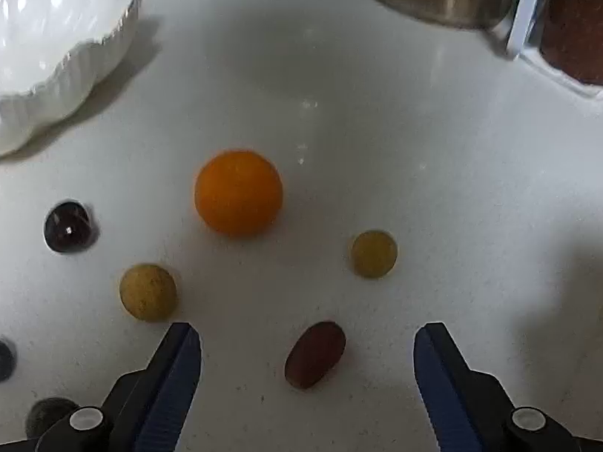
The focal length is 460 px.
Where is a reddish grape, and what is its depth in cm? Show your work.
Position in the image: (314, 354)
Edge pixels: (290, 385), (339, 325)
Size in pixels = sqrt((339 - 290)^2 + (385 - 325)^2) = 77 px
True size: about 3.2 cm
Distance = focal length * true size / size in pixels = 460 * 3.2 / 77 = 19.1 cm
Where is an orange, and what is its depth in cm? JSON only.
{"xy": [239, 193], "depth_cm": 21.4}
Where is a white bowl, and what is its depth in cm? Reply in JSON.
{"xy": [75, 60], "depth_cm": 23.2}
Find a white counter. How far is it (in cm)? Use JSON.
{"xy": [312, 67], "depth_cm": 34.3}
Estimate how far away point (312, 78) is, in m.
0.333
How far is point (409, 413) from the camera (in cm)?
17.6
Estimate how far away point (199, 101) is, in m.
0.310
